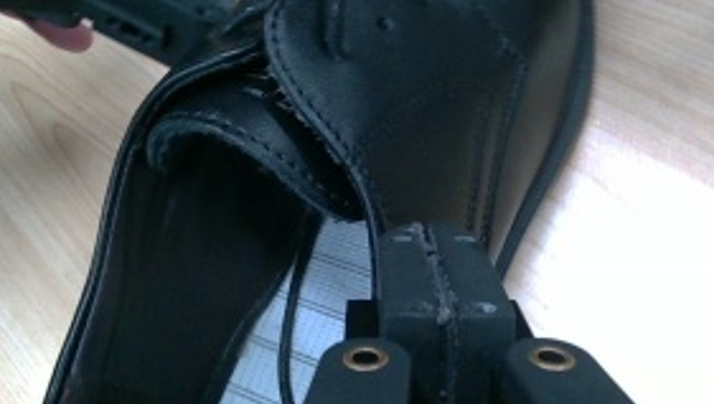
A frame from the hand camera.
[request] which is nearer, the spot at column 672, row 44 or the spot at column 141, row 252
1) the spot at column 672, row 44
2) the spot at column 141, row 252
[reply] 2)
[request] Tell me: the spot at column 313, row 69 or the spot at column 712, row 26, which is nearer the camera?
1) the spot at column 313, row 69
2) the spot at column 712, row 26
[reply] 1)
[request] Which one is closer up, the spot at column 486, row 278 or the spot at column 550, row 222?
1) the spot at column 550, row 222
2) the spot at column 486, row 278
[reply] 2)
